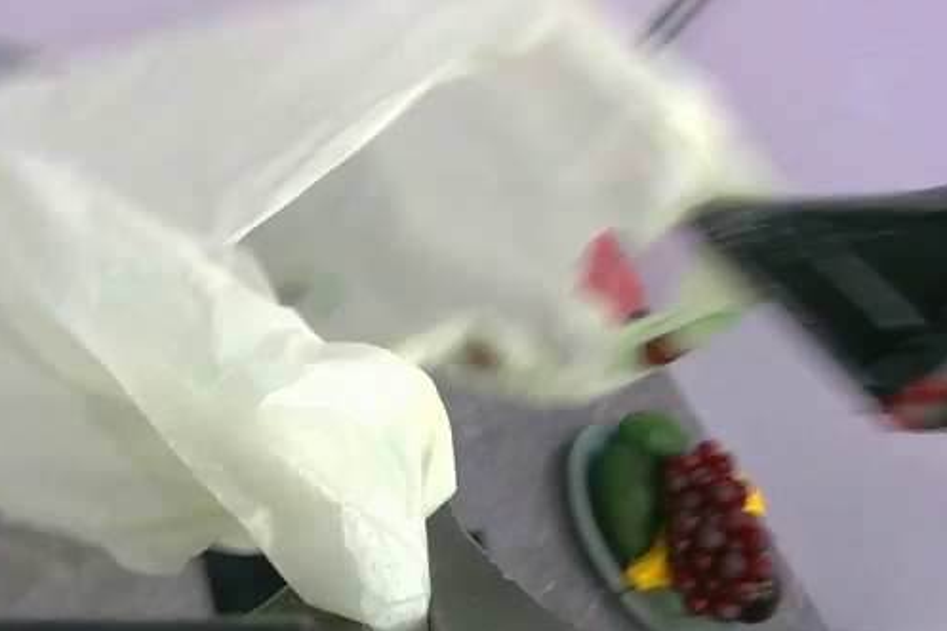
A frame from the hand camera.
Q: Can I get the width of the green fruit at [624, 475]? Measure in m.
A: 0.06 metres
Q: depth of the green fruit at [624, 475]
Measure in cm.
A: The green fruit at [624, 475] sits about 62 centimetres away.
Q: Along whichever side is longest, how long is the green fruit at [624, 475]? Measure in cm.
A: I make the green fruit at [624, 475] about 10 centimetres.
